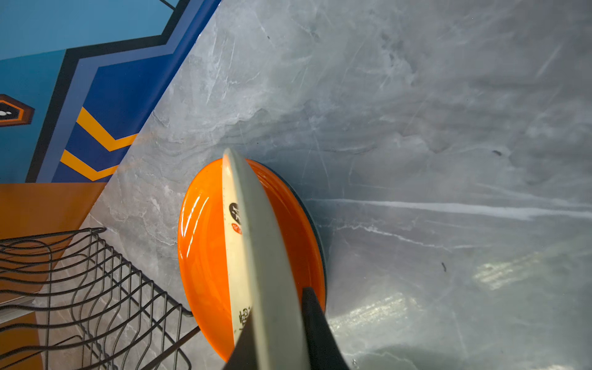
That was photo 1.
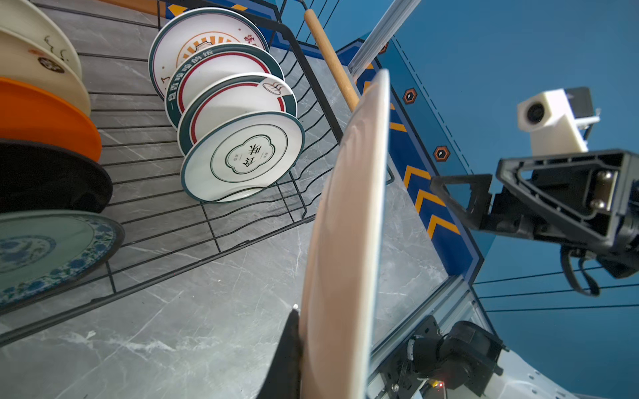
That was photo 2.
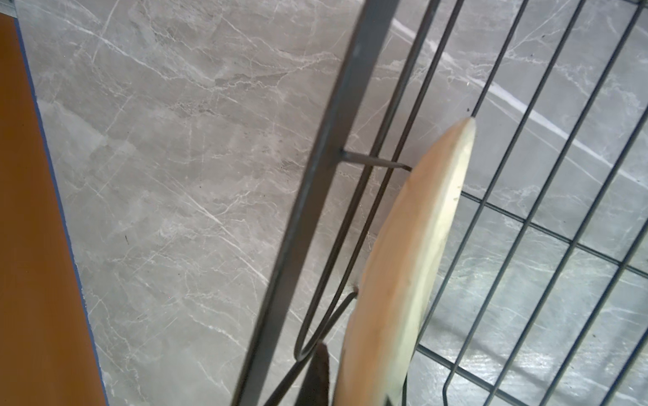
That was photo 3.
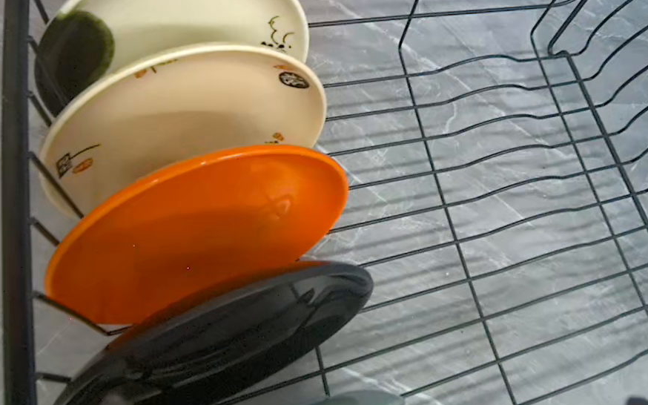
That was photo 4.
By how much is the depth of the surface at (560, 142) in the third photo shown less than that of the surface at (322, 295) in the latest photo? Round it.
0.08 m.
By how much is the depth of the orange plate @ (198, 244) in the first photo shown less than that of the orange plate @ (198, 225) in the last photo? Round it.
0.08 m.
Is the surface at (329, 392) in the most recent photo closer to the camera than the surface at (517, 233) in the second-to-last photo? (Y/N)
N.
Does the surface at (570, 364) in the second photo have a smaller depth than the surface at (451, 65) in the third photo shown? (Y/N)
N.
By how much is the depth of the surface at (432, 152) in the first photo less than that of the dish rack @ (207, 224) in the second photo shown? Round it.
0.23 m.
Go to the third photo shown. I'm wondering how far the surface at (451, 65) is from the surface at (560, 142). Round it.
0.08 m.
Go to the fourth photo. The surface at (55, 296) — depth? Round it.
0.24 m.
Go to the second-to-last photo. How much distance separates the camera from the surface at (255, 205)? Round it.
0.24 m.
